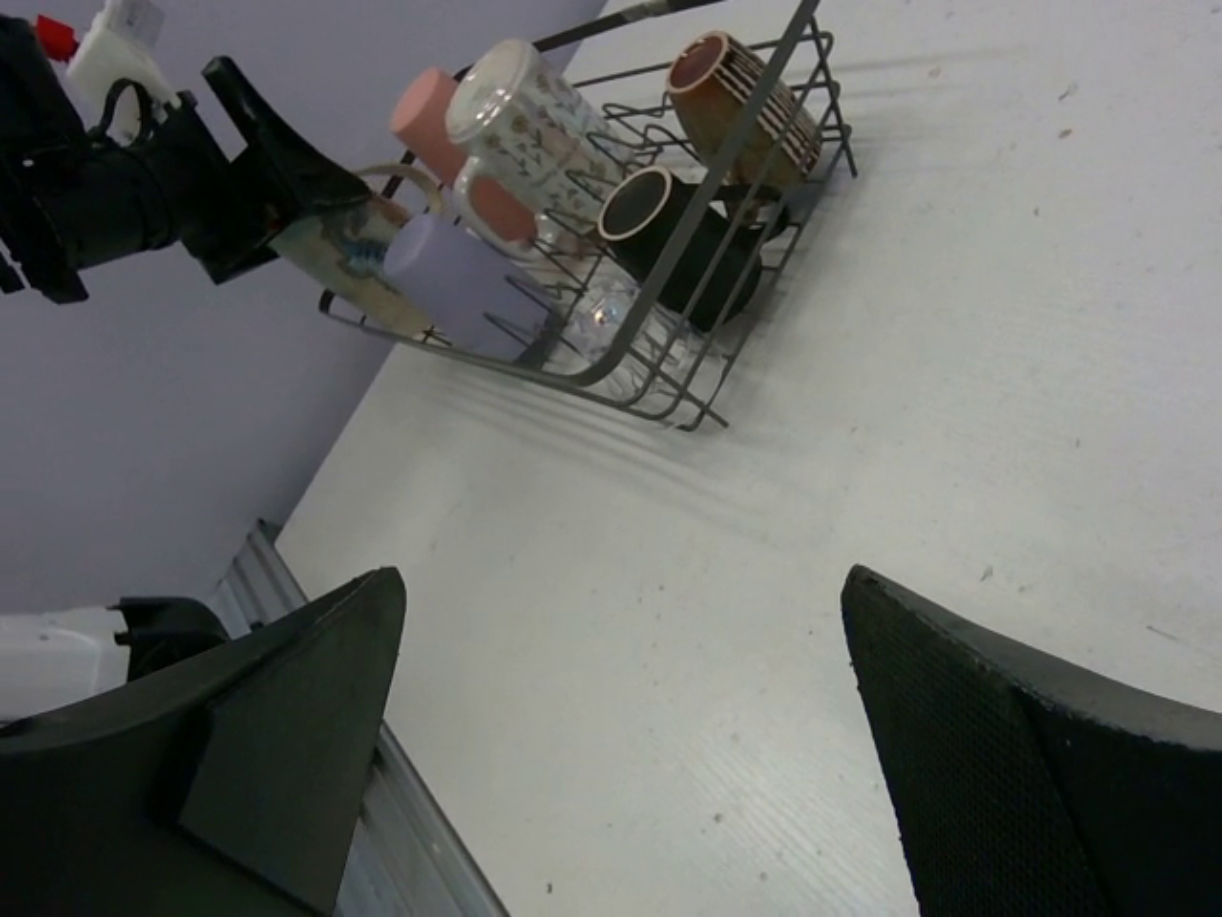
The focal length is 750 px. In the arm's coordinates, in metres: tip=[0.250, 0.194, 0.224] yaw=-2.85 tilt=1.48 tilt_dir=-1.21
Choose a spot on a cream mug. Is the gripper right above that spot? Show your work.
Cream mug: pixel (527, 132)
Where the gripper would land: (970, 750)
Offset right in the image ≈ -0.153 m
Offset up in the image ≈ 0.403 m
Image right, in the arm's axes = (cos(yaw), sin(yaw)) = (cos(-2.85), sin(-2.85)) = (-0.958, -0.287)
Image up, in the arm's axes = (-sin(yaw), cos(yaw)) = (0.287, -0.958)
Move = offset right · image right + offset up · image up = -0.153 · (-0.958, -0.287) + 0.403 · (0.287, -0.958) = (0.262, -0.342) m
Target = tip + move = (0.250, 0.194) + (0.262, -0.342) = (0.512, -0.148) m
Distance to move = √(0.262² + (-0.342)²) = 0.431 m
Lined up (within 0.02 m)? 0.431 ≥ 0.02, so no
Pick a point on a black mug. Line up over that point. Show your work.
Black mug: pixel (642, 211)
Where the gripper would land: (970, 750)
Offset right in the image ≈ -0.067 m
Offset up in the image ≈ 0.261 m
Image right, in the arm's axes = (cos(yaw), sin(yaw)) = (cos(-2.85), sin(-2.85)) = (-0.958, -0.287)
Image up, in the arm's axes = (-sin(yaw), cos(yaw)) = (0.287, -0.958)
Move = offset right · image right + offset up · image up = -0.067 · (-0.958, -0.287) + 0.261 · (0.287, -0.958) = (0.139, -0.231) m
Target = tip + move = (0.250, 0.194) + (0.139, -0.231) = (0.389, -0.037) m
Distance to move = √(0.139² + (-0.231)²) = 0.270 m
Lined up to begin with (within 0.02 m)? 0.270 ≥ 0.02, so no
